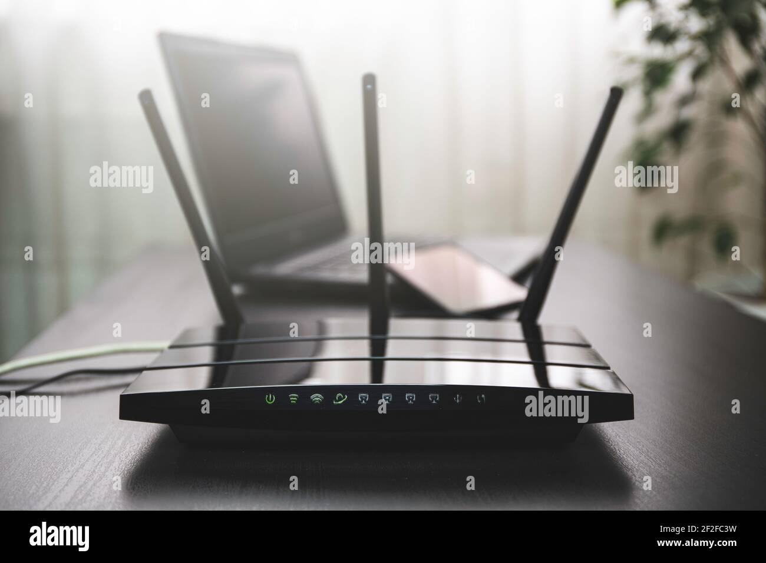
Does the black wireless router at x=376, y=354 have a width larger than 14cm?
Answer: yes
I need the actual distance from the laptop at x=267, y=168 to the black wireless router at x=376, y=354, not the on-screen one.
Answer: approx. 44.3cm
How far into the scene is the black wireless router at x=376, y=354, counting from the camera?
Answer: approx. 57.5cm
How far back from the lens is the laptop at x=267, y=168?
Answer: approx. 98.1cm
